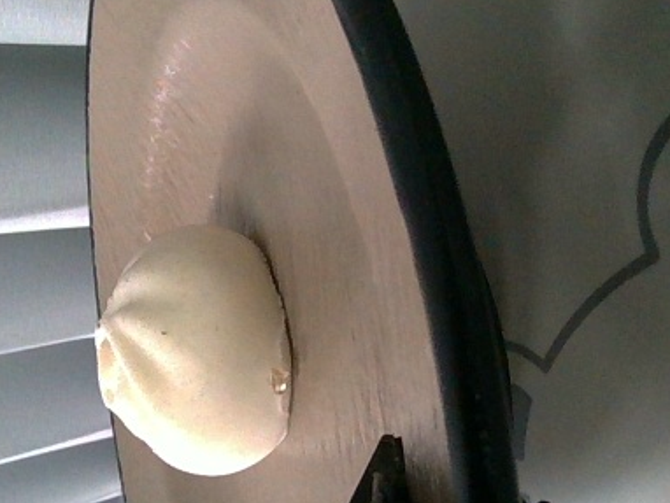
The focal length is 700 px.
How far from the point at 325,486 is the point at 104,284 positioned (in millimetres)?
137

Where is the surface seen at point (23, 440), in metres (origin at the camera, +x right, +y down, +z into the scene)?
(-0.240, 0.146, 0.533)

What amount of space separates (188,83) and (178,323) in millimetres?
66

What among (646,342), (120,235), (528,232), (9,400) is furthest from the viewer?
(9,400)

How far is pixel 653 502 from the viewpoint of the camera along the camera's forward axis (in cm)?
11.3

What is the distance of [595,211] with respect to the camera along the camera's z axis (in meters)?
0.12

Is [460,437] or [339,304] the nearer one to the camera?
[460,437]

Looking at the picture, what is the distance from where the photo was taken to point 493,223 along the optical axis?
0.455 feet

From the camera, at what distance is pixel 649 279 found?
109 millimetres

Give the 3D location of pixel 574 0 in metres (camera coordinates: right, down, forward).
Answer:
(0.040, -0.041, 0.117)

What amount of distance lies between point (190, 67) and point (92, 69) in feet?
0.18

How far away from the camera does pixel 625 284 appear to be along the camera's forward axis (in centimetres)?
11.4

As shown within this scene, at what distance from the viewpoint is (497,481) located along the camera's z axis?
0.06 meters

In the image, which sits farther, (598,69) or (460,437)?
(598,69)

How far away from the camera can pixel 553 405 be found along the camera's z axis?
0.428ft

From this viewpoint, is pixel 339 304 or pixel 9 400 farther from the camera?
pixel 9 400

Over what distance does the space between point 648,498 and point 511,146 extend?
67 mm

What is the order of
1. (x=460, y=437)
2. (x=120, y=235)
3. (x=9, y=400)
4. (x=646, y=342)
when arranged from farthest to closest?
(x=9, y=400) > (x=120, y=235) > (x=646, y=342) > (x=460, y=437)

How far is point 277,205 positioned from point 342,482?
6.0 centimetres

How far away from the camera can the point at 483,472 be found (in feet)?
0.20

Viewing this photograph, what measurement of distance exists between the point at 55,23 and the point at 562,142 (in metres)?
0.21

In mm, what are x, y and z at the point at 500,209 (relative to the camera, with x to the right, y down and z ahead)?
(32, -8, 137)

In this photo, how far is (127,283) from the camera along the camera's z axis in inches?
5.90
